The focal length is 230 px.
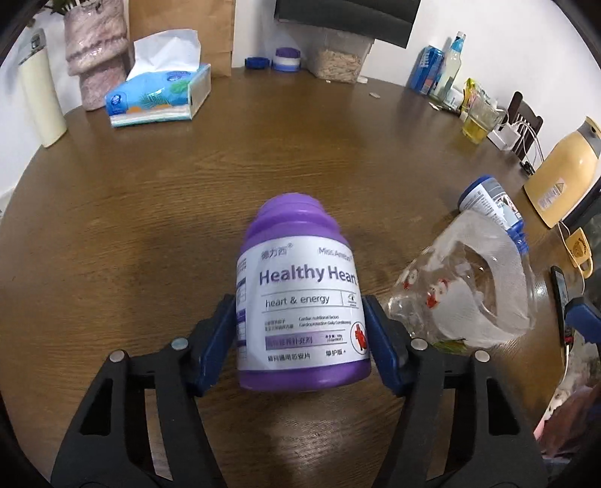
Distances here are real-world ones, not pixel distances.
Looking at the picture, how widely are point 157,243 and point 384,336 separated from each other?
16.3cm

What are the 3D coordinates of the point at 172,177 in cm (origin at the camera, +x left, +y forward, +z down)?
(11.9, 19.2, -5.9)

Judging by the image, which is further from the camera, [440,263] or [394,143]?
[394,143]

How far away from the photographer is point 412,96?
0.47 m

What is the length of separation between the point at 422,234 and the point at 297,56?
0.44 metres

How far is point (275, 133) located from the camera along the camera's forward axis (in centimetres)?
25.1

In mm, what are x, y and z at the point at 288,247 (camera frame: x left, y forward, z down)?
(4, 100, 4)

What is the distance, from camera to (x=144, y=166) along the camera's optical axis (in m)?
0.19

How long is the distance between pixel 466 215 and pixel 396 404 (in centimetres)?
12.8

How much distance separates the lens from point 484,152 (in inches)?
15.63

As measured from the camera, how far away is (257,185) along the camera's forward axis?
0.20 m

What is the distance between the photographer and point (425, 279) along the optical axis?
0.308 feet

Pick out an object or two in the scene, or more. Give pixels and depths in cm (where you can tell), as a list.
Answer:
- brown table (150,210): 16.9 cm
- yellow thermos (564,169)

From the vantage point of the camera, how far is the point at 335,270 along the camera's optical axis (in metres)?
0.10

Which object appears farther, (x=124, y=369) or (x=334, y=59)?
(x=334, y=59)

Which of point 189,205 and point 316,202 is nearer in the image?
point 316,202

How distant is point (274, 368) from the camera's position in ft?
0.26

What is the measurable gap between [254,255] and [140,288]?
101 mm
